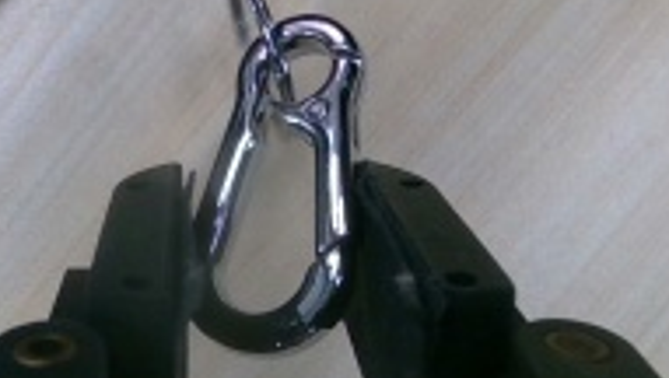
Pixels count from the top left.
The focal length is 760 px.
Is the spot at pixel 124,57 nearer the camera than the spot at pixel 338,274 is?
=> No.
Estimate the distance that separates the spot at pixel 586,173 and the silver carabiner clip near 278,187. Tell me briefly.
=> It's about 2.6 inches.
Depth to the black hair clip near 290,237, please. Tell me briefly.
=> The camera can't see the black hair clip from here.
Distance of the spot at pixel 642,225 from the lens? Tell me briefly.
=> It's about 7.0 inches away.
